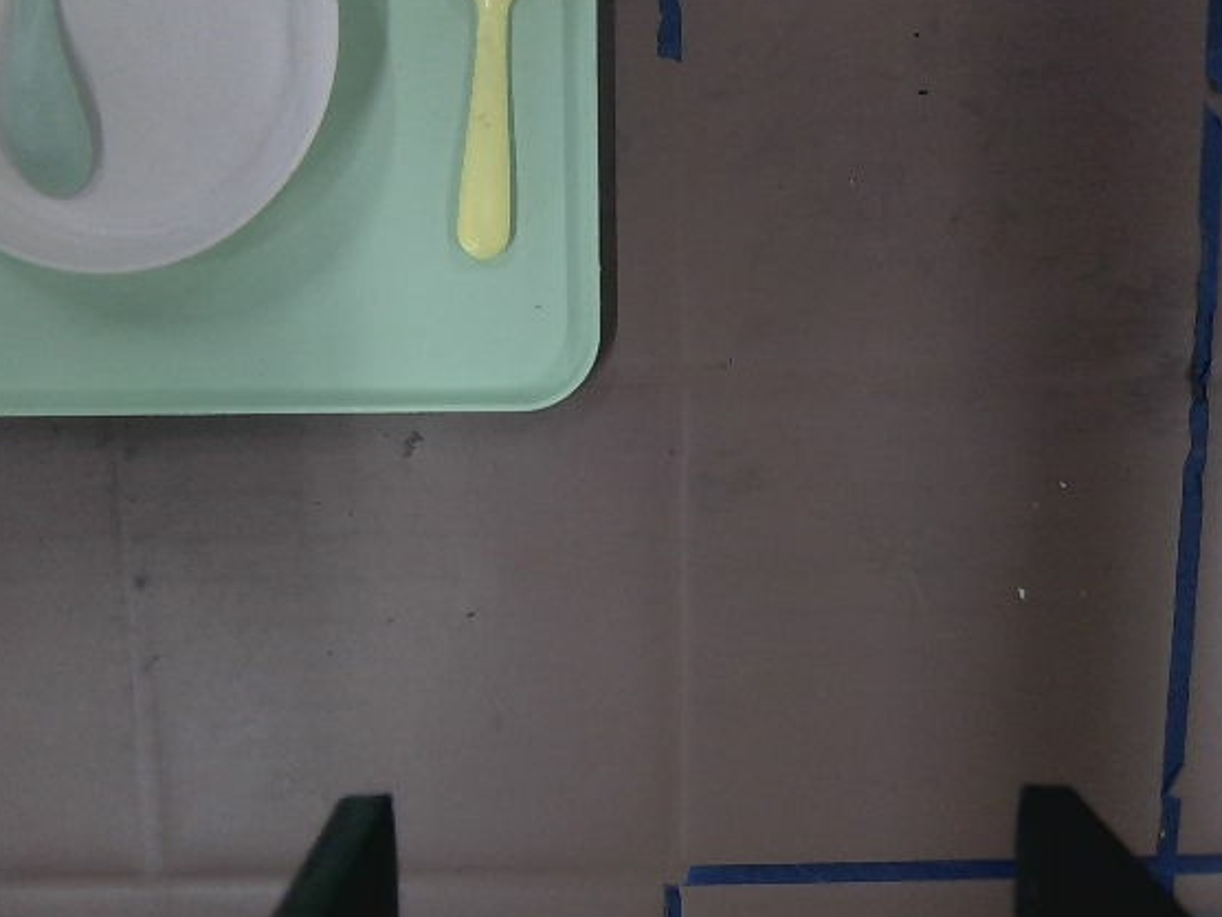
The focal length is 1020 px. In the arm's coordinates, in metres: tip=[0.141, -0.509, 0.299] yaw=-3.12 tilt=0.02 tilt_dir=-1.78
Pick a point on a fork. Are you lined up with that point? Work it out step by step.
Fork: pixel (491, 95)
Going straight down, the gripper lands at: (651, 526)
Gap right in the picture ≈ -0.065 m
Gap up in the picture ≈ 0.186 m
Picture right, in the arm's axes = (cos(yaw), sin(yaw)) = (cos(-3.12), sin(-3.12)) = (-1.000, -0.022)
Picture up, in the arm's axes = (-sin(yaw), cos(yaw)) = (0.022, -1.000)
Move = gap right · picture right + gap up · picture up = -0.065 · (-1.000, -0.022) + 0.186 · (0.022, -1.000) = (0.069, -0.185) m
Goal = tip + move = (0.141, -0.509) + (0.069, -0.185) = (0.210, -0.694) m
Distance to move = √(0.069² + (-0.185)²) = 0.197 m
Lined up (within 0.02 m)? 0.197 ≥ 0.02, so no
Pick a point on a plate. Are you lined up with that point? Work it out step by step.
Plate: pixel (181, 117)
Going straight down, the gripper lands at: (651, 526)
Gap right in the picture ≈ -0.197 m
Gap up in the picture ≈ 0.179 m
Picture right, in the arm's axes = (cos(yaw), sin(yaw)) = (cos(-3.12), sin(-3.12)) = (-1.000, -0.022)
Picture up, in the arm's axes = (-sin(yaw), cos(yaw)) = (0.022, -1.000)
Move = gap right · picture right + gap up · picture up = -0.197 · (-1.000, -0.022) + 0.179 · (0.022, -1.000) = (0.201, -0.175) m
Goal = tip + move = (0.141, -0.509) + (0.201, -0.175) = (0.342, -0.684) m
Distance to move = √(0.201² + (-0.175)²) = 0.267 m
Lined up (within 0.02 m)? 0.267 ≥ 0.02, so no
